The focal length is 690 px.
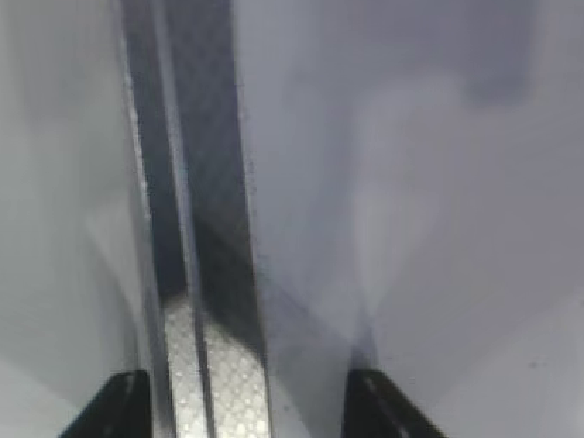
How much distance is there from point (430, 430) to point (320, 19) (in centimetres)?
6.2

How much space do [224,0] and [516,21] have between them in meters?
0.047

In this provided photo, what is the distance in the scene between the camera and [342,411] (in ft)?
0.416

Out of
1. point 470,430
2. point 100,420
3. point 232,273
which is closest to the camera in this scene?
point 100,420

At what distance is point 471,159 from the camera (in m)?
0.120

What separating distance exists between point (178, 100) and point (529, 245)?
0.219 feet

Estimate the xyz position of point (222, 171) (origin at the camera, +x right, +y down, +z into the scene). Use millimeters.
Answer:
(-11, -8, 110)

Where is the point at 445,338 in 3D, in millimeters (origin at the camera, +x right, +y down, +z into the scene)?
(28, 22, 128)

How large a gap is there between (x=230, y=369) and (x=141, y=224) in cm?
3.0

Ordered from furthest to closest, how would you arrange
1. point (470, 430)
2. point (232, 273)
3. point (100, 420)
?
point (470, 430)
point (232, 273)
point (100, 420)

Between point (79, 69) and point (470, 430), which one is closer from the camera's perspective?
point (79, 69)

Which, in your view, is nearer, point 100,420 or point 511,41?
point 100,420

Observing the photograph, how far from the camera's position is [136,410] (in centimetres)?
10.1

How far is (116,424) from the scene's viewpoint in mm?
94

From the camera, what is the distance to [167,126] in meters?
0.107

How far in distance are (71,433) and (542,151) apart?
8.8cm

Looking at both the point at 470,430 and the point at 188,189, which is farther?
the point at 470,430

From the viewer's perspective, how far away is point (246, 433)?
4.87 inches

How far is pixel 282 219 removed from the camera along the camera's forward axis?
11.5 cm

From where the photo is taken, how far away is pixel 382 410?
10.0cm

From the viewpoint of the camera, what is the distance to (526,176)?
0.123 metres

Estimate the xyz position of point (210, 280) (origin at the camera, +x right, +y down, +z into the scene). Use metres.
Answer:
(-0.014, 0.010, 0.115)
